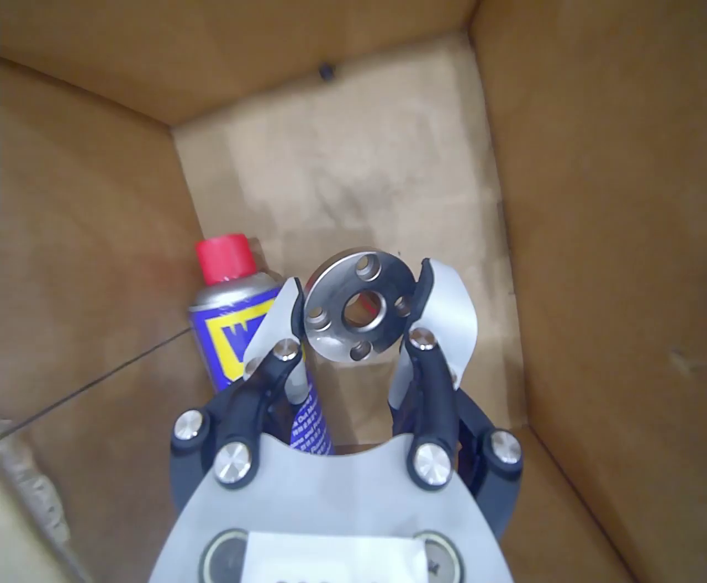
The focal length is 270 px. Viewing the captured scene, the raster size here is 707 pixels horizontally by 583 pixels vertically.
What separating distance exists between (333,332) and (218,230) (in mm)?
142

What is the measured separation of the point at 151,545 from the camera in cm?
11.3

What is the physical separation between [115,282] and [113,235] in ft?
0.084

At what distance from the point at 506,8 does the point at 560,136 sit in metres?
0.071

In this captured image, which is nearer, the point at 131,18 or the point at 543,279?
the point at 131,18

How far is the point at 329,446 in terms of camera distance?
192mm

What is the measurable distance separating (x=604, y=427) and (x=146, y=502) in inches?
8.94

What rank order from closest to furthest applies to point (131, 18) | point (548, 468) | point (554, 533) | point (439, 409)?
point (439, 409) → point (131, 18) → point (554, 533) → point (548, 468)

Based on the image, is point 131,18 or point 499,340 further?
point 499,340

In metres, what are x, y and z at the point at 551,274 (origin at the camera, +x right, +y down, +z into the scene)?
(0.112, -0.003, 0.139)

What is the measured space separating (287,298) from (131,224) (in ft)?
0.368

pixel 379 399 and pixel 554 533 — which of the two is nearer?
pixel 554 533

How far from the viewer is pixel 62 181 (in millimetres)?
112

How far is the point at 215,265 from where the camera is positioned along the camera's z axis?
0.161 m

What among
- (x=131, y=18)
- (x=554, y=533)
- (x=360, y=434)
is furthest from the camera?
(x=360, y=434)

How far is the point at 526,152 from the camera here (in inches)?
5.30

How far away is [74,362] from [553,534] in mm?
256

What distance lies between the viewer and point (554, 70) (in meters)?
0.099

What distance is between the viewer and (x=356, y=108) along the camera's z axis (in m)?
0.173

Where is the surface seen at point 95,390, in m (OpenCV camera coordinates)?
(-0.113, 0.049, 0.110)

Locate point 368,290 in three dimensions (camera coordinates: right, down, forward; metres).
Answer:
(0.009, 0.004, 0.118)

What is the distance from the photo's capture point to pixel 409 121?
0.171 meters

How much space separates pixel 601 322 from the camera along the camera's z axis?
4.26 inches
